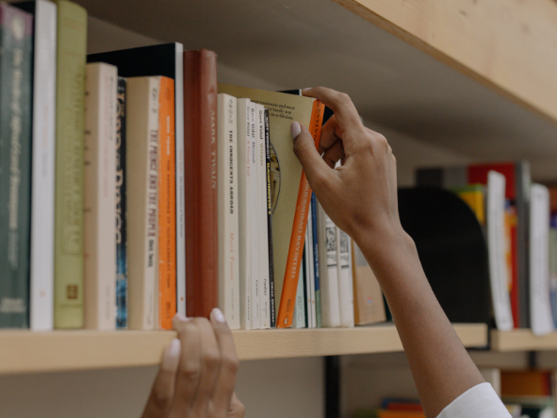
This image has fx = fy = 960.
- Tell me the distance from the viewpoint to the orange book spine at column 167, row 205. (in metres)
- 0.701 metres.
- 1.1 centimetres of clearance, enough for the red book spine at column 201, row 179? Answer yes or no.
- No.
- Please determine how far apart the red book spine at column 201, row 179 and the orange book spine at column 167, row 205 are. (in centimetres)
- 4.2 centimetres.
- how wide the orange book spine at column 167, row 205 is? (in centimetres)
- 1.1 centimetres.
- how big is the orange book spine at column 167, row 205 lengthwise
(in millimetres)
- 183 millimetres.
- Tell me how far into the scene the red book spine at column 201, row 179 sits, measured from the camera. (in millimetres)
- 731 millimetres.
